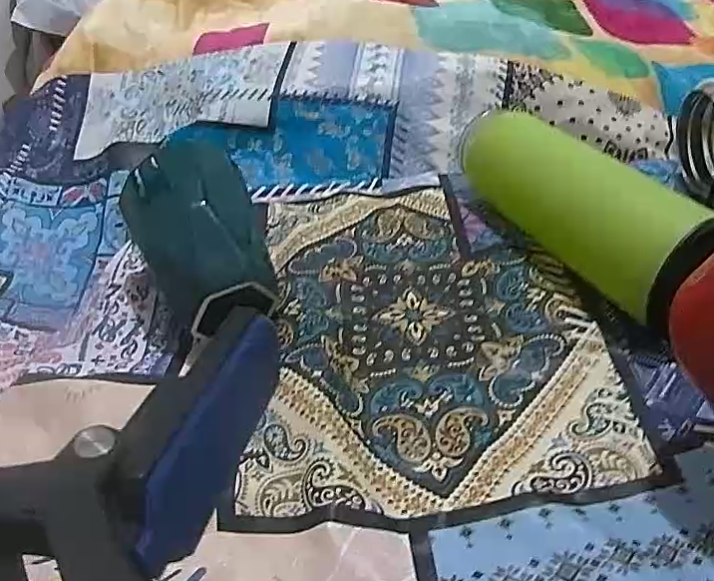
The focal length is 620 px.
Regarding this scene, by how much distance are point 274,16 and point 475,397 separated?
22.65 inches

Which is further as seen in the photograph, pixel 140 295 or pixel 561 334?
pixel 140 295

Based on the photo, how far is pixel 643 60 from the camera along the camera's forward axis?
2.157 ft

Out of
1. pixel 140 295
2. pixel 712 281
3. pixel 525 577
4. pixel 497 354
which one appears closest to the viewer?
pixel 712 281

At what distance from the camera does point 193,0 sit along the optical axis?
0.746 meters

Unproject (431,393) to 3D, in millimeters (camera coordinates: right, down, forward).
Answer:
(31, 46, 268)

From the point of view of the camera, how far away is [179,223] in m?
0.287

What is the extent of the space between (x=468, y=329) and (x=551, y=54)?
1.479 ft

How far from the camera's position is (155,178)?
300mm

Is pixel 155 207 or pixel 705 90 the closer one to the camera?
pixel 155 207

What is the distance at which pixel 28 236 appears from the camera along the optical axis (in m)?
0.556

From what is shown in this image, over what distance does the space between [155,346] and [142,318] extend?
2.1 centimetres

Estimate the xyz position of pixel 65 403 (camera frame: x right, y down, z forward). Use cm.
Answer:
(-14.1, 6.0, 26.8)

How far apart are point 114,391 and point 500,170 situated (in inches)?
9.41

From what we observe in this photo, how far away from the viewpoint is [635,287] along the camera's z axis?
254 millimetres

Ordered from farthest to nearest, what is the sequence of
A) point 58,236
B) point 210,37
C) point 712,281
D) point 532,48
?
1. point 210,37
2. point 532,48
3. point 58,236
4. point 712,281

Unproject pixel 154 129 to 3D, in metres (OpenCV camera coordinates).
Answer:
(-0.217, -0.153, 0.602)

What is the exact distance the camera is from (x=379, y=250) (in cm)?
35.4

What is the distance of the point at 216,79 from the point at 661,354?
0.504 m

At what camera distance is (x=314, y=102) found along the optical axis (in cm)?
56.5

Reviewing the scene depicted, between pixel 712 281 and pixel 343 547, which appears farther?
pixel 343 547

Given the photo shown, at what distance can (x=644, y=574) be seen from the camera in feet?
0.582

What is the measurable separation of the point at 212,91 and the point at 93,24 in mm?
261
